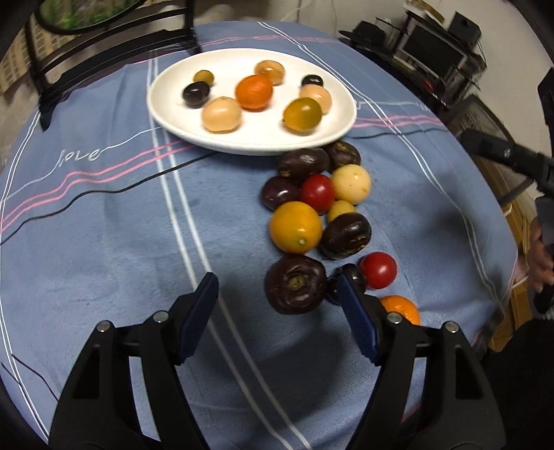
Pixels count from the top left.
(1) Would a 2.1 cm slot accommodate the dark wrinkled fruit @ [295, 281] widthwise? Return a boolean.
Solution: False
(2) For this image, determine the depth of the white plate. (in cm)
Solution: 20.8 cm.
